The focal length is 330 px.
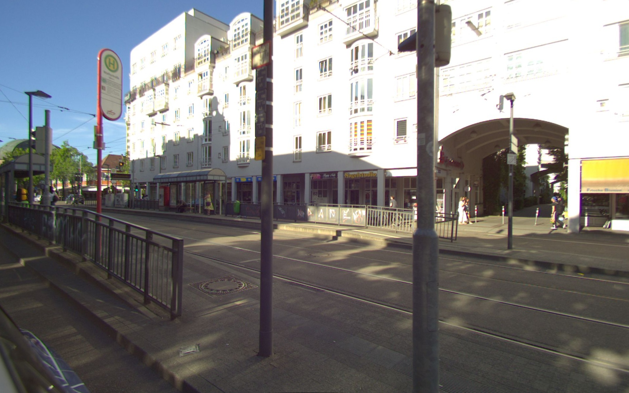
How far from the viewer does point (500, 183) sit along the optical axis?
2764 cm

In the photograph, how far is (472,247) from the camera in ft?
33.0

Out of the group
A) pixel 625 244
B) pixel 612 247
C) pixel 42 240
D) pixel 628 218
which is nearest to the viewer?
pixel 42 240

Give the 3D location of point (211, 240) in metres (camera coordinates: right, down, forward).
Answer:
(-3.48, 1.57, 11.59)

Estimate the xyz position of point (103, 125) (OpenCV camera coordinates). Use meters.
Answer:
(-4.08, -1.35, 6.46)

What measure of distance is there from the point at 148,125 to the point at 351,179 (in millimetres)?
33942

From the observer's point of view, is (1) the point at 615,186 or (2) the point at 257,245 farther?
(1) the point at 615,186

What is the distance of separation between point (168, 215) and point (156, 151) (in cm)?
2580

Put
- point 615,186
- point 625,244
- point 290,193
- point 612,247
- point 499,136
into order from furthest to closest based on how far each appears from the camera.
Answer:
1. point 290,193
2. point 499,136
3. point 615,186
4. point 625,244
5. point 612,247

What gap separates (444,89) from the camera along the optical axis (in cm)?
205

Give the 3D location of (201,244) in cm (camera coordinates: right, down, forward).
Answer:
(-358, 157, 1081)

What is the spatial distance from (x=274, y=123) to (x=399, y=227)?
1831 centimetres

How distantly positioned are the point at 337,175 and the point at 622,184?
1553 centimetres

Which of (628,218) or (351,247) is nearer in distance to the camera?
(351,247)

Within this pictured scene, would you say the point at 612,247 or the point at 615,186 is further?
the point at 615,186

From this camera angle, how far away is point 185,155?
39.1 metres

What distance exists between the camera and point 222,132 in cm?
3412

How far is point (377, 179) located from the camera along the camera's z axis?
22.1 meters

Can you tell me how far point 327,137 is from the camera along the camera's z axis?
25.3m

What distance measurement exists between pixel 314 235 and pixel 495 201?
22108mm

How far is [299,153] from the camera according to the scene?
2675 cm

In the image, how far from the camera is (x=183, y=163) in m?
39.3

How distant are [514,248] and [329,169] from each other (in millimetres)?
16172
